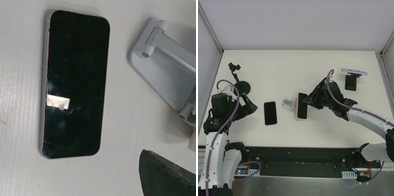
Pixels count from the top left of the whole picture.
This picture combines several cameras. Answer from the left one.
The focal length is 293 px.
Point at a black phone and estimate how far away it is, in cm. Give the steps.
Location: (74, 84)
Edges: (67, 157), (78, 13)
Size in the image = sqrt((78 - 67)^2 + (157 - 13)^2) = 144 px
True size ≈ 14.3 cm
Distance from the camera = focal length * true size / size in the image = 293 * 14.3 / 144 = 29.1 cm
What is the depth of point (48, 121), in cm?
28.6
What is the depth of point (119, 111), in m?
0.334
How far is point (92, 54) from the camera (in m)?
0.297
